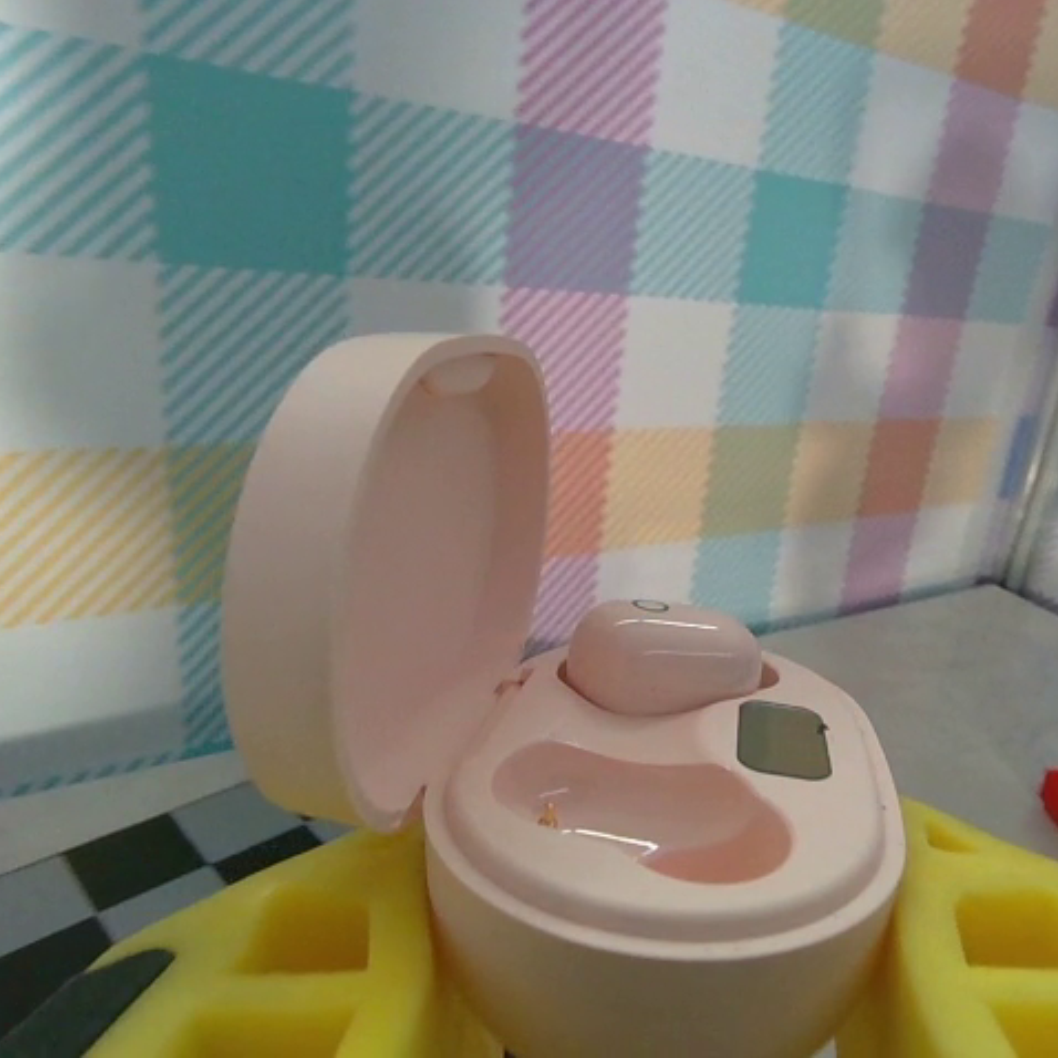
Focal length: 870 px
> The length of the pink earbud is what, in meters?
0.020 m
